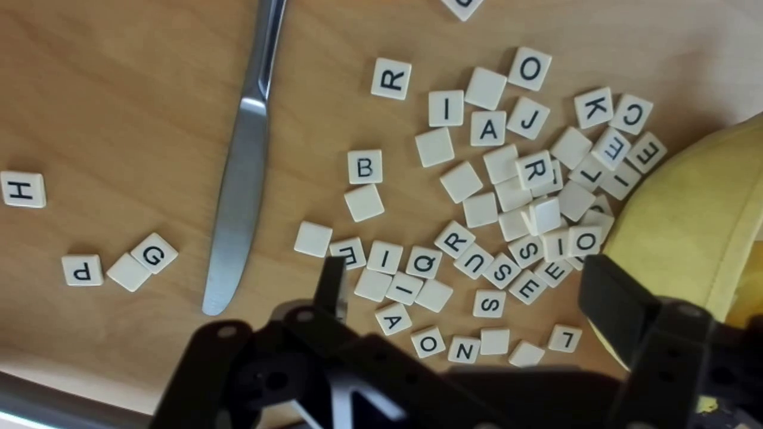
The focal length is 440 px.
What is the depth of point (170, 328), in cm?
27.5
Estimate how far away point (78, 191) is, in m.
0.24
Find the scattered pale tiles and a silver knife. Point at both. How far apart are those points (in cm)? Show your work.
Scattered pale tiles: pixel (446, 108), depth: about 23.7 cm
Silver knife: pixel (239, 190), depth: about 24.5 cm
Gap in the image plane: about 12.3 cm
Depth gap = 24.5 - 23.7 = 0.8 cm
Distance = sqrt(gap in the image plane^2 + depth gap^2) = sqrt(12.3^2 + 0.8^2) = 12.3 cm
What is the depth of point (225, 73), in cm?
22.6
